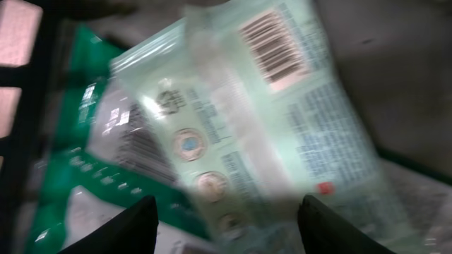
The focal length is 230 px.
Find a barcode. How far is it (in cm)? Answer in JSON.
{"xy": [265, 34], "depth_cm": 8.7}
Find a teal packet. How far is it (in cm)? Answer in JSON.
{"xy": [231, 82], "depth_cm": 8.9}
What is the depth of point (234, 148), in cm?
8.9
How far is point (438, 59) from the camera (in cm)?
10.0
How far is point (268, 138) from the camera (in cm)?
8.8
